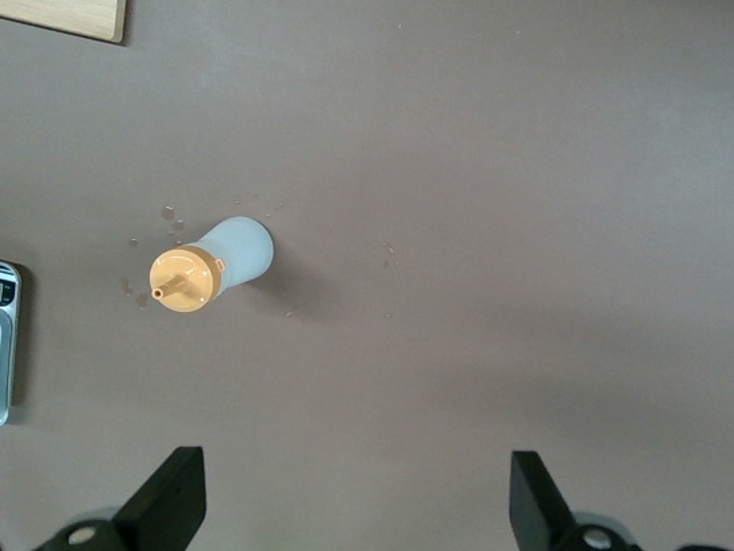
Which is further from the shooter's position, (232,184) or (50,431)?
(50,431)

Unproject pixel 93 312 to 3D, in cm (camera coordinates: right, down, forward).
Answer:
(-31.7, 4.3, 62.3)

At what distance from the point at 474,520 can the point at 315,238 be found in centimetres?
39.8

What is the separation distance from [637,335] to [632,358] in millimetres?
28

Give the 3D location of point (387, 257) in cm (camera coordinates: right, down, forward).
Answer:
(2.4, -2.0, 57.7)

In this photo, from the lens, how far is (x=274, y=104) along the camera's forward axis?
21.70 inches

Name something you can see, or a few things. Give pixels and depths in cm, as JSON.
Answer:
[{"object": "bottle", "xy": [217, 266], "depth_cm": 44.3}]

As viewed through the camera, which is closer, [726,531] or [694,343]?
[694,343]

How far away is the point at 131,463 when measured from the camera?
2.179 ft

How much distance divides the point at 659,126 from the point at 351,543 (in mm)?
607

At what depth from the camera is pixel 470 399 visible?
0.605 meters

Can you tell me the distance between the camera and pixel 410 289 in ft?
1.912

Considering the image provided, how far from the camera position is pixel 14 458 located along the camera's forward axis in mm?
676

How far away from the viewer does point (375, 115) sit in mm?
544

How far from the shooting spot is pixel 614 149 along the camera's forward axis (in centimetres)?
53.0

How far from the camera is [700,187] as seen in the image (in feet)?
1.738

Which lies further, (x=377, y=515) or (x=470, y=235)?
(x=377, y=515)

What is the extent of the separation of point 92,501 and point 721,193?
83.0 centimetres
